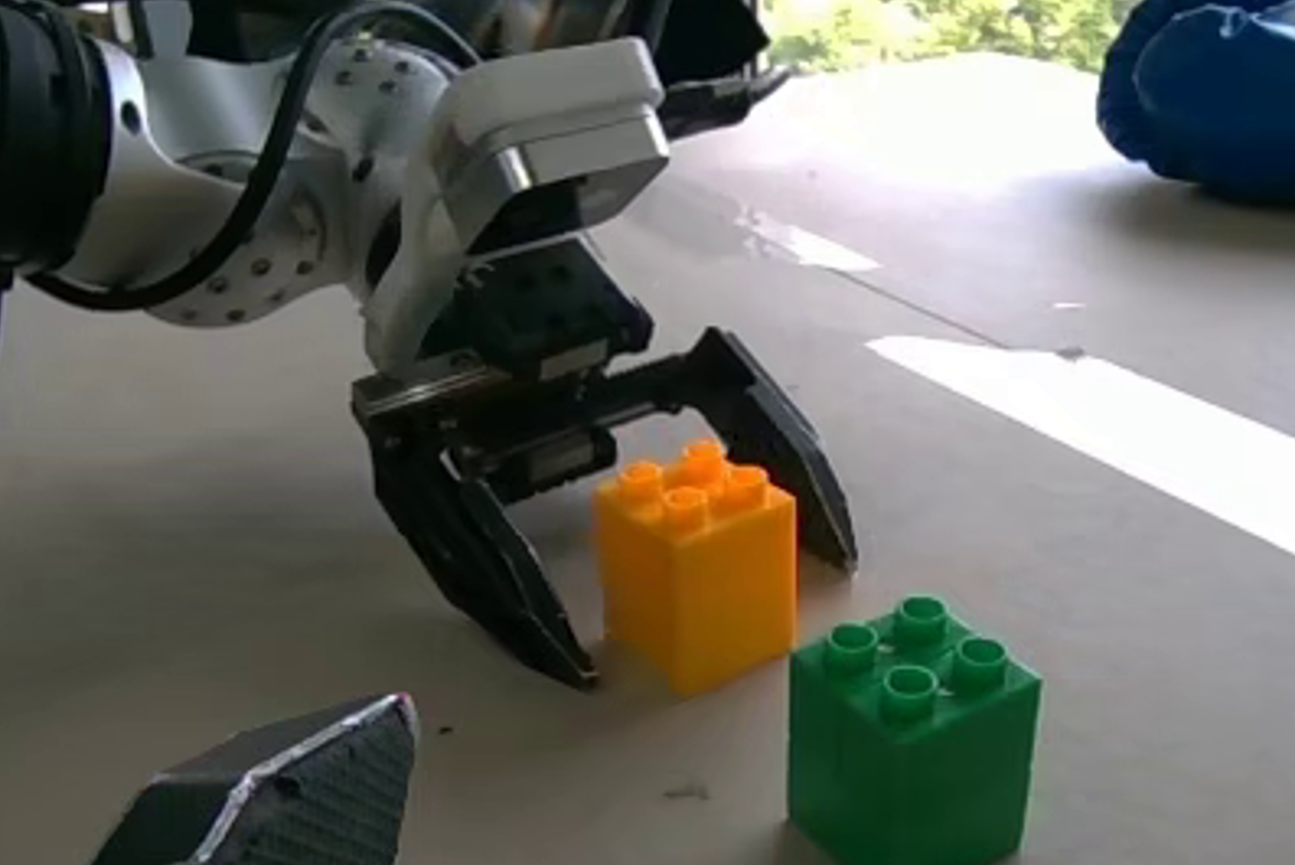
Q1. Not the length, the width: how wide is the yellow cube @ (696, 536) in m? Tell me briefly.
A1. Close to 0.042 m.

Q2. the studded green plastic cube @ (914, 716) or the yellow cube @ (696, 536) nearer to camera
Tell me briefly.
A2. the studded green plastic cube

